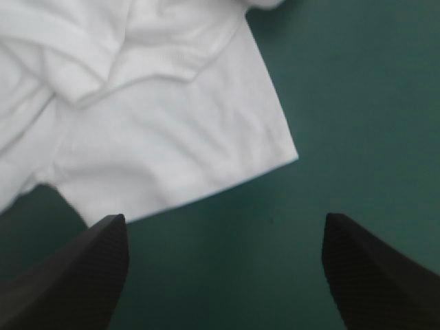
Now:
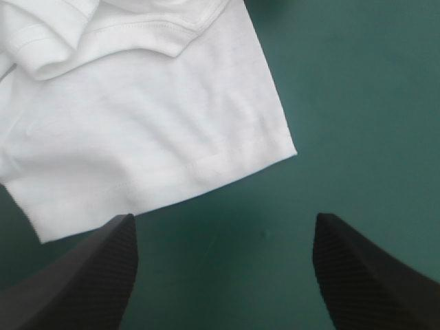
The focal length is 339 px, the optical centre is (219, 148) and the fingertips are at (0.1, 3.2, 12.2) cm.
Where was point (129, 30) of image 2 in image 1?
[150, 61]
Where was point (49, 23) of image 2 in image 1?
[83, 59]
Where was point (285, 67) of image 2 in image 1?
[288, 83]
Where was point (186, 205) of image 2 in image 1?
[206, 201]
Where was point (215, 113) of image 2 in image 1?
[228, 126]
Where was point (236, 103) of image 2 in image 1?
[245, 117]
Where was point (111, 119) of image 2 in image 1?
[140, 135]
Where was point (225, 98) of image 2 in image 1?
[236, 113]
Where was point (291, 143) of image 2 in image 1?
[293, 149]
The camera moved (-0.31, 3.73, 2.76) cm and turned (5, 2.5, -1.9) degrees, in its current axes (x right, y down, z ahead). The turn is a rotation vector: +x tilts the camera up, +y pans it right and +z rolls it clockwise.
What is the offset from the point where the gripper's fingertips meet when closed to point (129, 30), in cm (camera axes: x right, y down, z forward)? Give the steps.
Match in image 1: (150, 61)
Lens distortion: small
Without the rotation = (150, 61) rotated by (-5, -2.5, 1.9) degrees = (138, 89)
Disparity in y = 89 - 30 = 59 px
Pixels from centre = 89 - 148 = -59 px
Depth = (focal length × move down - pixels from centre × move ahead) / disparity = (339 × 3.73 - (-59) × 2.76) / 59 = (1264.47 - (-162.84)) / 59 = 1427.31 / 59 = 24.2 cm
Right of the camera = (x - centre x) × depth / focal length = (129 - 219) × 24.2 / 339 = -6.4 cm
Down from the camera = (y - centre y) × depth / focal length = (30 - 148) × 24.2 / 339 = -8.4 cm
Offset = (right, down, depth) - fingertips = (-6.4, -8.4, 24.2) - (0.1, 3.2, 12.2) = (-6.5, -11.6, 12.0) cm
Would the fingertips close on that exact spot? no
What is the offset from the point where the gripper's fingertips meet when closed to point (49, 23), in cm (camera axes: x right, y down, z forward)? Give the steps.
Match in image 1: (83, 59)
Lens distortion: small
Without the rotation = (83, 59) rotated by (-5, -2.5, 1.9) degrees = (71, 84)
Disparity in y = 84 - 23 = 61 px
Pixels from centre = 84 - 148 = -64 px
Depth = (focal length × move down - pixels from centre × move ahead) / disparity = (339 × 3.73 - (-64) × 2.76) / 61 = (1264.47 - (-176.64)) / 61 = 1441.11 / 61 = 23.6 cm
Right of the camera ≈ -11.7 cm
Down from the camera ≈ -8.6 cm
Offset = (right, down, depth) - fingertips = (-11.7, -8.6, 23.6) - (0.1, 3.2, 12.2) = (-11.8, -11.8, 11.4) cm
Would the fingertips close on that exact spot? no
